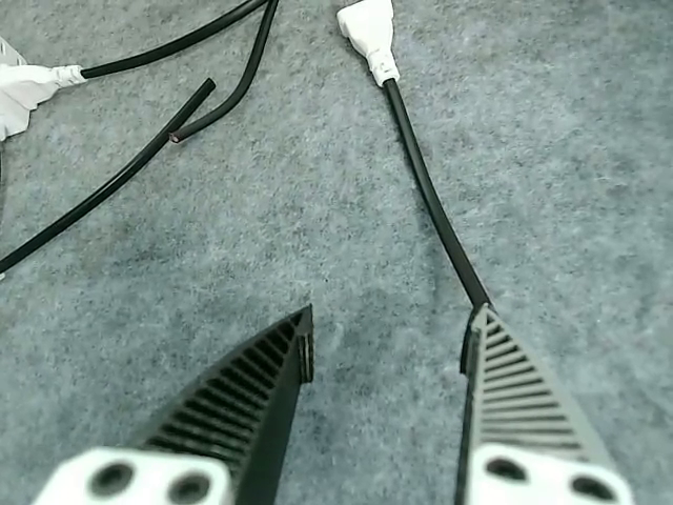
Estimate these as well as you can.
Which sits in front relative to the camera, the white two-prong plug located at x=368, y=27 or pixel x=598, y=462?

Pixel x=598, y=462 is closest.

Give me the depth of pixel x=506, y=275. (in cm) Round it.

16 cm.

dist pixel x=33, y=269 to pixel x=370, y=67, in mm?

Roughly 175 mm.

